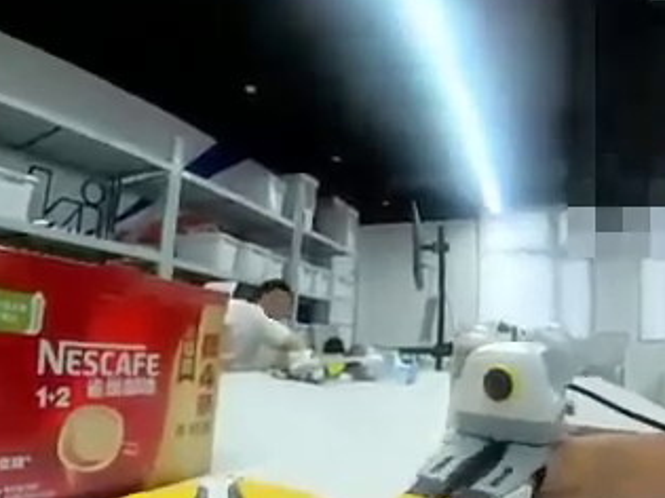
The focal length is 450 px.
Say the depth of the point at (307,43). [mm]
2558 mm from the camera.
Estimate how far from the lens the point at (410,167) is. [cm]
That's 436.9 cm.
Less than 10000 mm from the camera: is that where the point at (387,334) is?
yes
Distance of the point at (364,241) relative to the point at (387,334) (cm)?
The distance is about 108.7 cm.
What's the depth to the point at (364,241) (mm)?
5050 mm or so.
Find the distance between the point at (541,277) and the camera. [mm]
Looks like 4528 mm.
